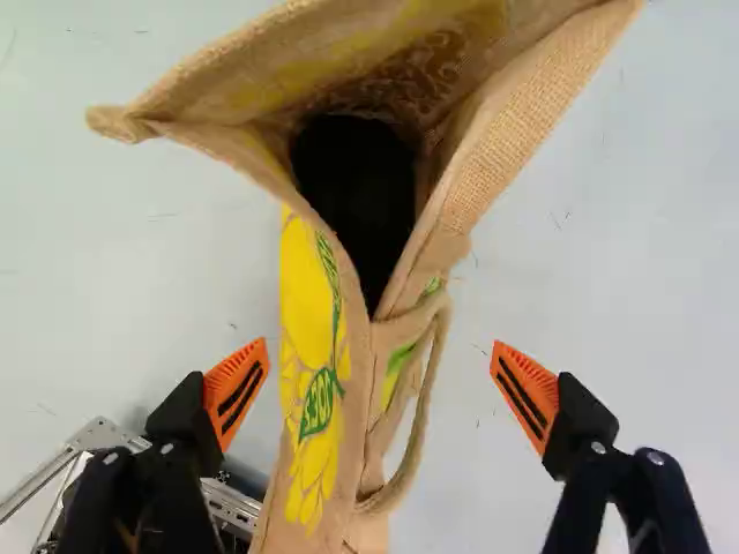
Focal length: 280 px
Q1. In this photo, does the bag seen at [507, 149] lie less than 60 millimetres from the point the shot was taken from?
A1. no

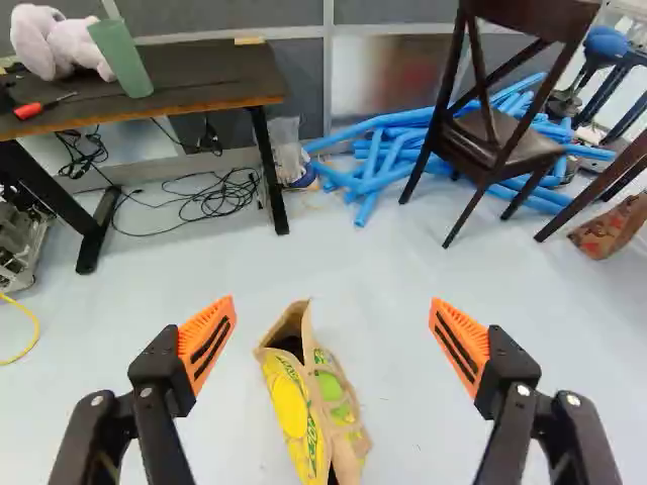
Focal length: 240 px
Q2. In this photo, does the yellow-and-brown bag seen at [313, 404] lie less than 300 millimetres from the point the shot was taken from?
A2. no

